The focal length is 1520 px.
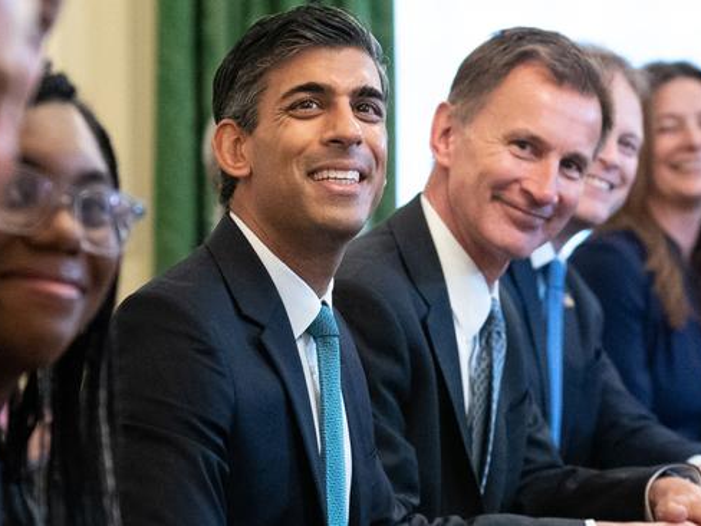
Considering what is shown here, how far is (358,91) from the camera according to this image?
87.3 inches

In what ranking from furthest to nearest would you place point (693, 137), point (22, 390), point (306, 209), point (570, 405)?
point (693, 137), point (570, 405), point (306, 209), point (22, 390)

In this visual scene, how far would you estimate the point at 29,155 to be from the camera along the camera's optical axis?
4.52 ft

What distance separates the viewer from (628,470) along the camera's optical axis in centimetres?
272

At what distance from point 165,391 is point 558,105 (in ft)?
3.88

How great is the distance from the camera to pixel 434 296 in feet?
8.49

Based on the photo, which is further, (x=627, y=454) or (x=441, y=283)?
(x=627, y=454)

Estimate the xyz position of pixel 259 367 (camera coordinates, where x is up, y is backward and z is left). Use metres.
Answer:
(-0.14, -2.01, 0.12)

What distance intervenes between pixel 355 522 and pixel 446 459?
1.43 feet

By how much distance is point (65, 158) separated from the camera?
139 centimetres

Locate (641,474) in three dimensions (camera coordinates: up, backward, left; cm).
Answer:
(-37, -269, -51)

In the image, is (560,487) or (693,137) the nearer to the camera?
(560,487)

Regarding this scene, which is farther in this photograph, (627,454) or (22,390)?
(627,454)

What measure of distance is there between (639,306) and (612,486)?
1.07 m

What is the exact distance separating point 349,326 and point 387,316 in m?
0.06

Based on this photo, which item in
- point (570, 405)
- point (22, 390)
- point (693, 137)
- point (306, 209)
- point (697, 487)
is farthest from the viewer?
point (693, 137)

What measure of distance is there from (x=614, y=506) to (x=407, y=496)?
0.48 meters

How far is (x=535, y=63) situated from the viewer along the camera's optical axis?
112 inches

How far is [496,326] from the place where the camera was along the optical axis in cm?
271

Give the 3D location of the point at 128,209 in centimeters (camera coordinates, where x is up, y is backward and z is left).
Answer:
(5, -145, 21)

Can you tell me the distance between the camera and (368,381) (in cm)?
241

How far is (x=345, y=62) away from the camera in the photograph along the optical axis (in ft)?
7.25

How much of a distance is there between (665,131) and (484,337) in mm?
1456
